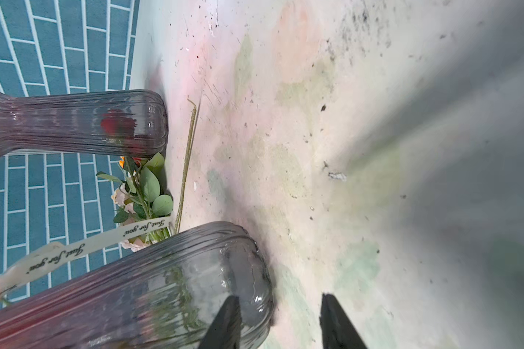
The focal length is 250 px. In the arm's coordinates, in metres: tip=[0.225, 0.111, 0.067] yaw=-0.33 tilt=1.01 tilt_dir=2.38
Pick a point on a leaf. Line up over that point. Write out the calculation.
Leaf: pixel (149, 182)
Where the gripper would land: (366, 263)
Error right in the image ≈ -0.374 m
Error up in the image ≈ -0.010 m, after correcting for the viewing angle (in raw pixels, the point is above the landing spot)
Image right, in the arm's axes = (cos(yaw), sin(yaw)) = (cos(-0.33), sin(-0.33)) = (0.946, -0.324)
Image up, in the arm's axes = (-sin(yaw), cos(yaw)) = (0.324, 0.946)
Move = error right × image right + error up × image up = -0.374 × (0.946, -0.324) + (-0.010) × (0.324, 0.946) = (-0.357, 0.112) m
Target = tip + move = (0.225, 0.111) + (-0.357, 0.112) = (-0.132, 0.223) m
Distance to move = √((-0.357)² + 0.112²) = 0.374 m
Already lined up (within 0.02 m)? 0.374 ≥ 0.02, so no
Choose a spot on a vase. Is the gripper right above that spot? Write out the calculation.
Vase: pixel (115, 123)
Where the gripper would land: (366, 263)
Error right in the image ≈ -0.359 m
Error up in the image ≈ 0.079 m
Image right, in the arm's axes = (cos(yaw), sin(yaw)) = (cos(-0.33), sin(-0.33)) = (0.946, -0.324)
Image up, in the arm's axes = (-sin(yaw), cos(yaw)) = (0.324, 0.946)
Move = error right × image right + error up × image up = -0.359 × (0.946, -0.324) + 0.079 × (0.324, 0.946) = (-0.314, 0.191) m
Target = tip + move = (0.225, 0.111) + (-0.314, 0.191) = (-0.089, 0.302) m
Distance to move = √((-0.314)² + 0.191²) = 0.368 m
Lined up (within 0.02 m)? 0.368 ≥ 0.02, so no
